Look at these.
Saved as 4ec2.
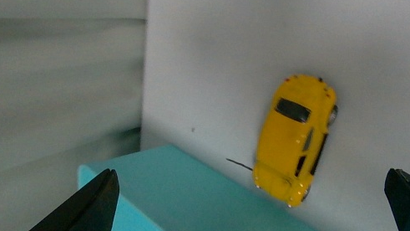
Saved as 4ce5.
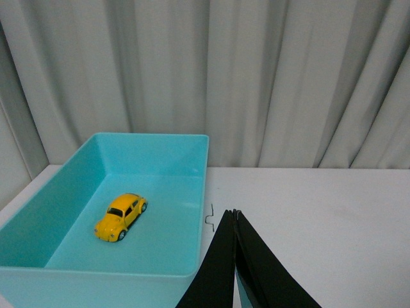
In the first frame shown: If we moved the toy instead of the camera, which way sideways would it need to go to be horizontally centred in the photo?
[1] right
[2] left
[2]
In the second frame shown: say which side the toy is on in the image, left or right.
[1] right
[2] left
[2]
